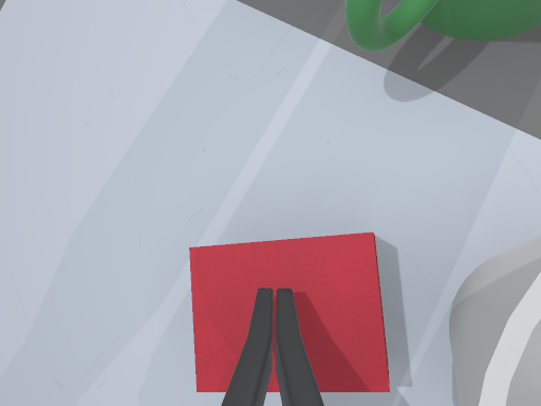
1. Based on this photo, what's the distance between pixel (160, 51) and the block at (321, 301)?
Straight-line distance, pixel (160, 51) to the block at (321, 301): 13.9 cm.
2. From the camera, how far is pixel (269, 170)?
Pixel (269, 170) is at a depth of 18.5 cm.
3. Distance between pixel (269, 170) and pixel (267, 262) please
The real-world distance between pixel (269, 170) and pixel (267, 262) is approximately 5.0 cm.
4. What is the depth value of the block at (321, 301)?
From where the picture was taken, the block at (321, 301) is about 14.2 cm away.
5. What's the range from the camera to pixel (16, 309)?
From where the picture was taken, pixel (16, 309) is about 20.9 cm away.
6. How much farther into the scene does pixel (399, 146) lie than pixel (267, 262)?
Relative to the camera, pixel (399, 146) is deeper than pixel (267, 262) by 2.5 cm.
